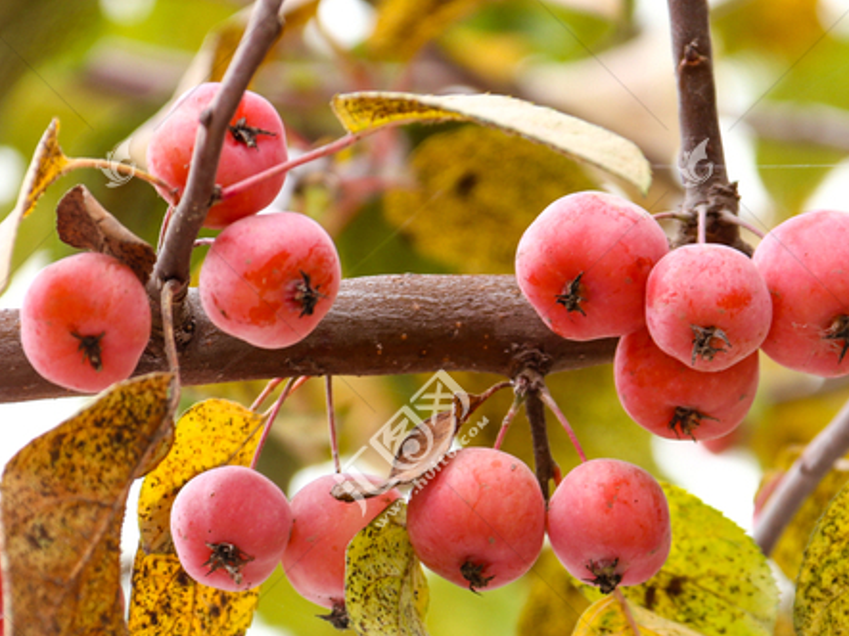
Q: How far does the green leaf at pixel (501, 119) lie from the point of view of this shot?
A) 254 millimetres
B) 165 millimetres
C) 390 millimetres
A: B
Q: Compute the depth of the yellow leaf at pixel (71, 543) in camera coordinates.
A) 102 millimetres
B) 288 millimetres
C) 171 millimetres
D) 483 millimetres
A: C
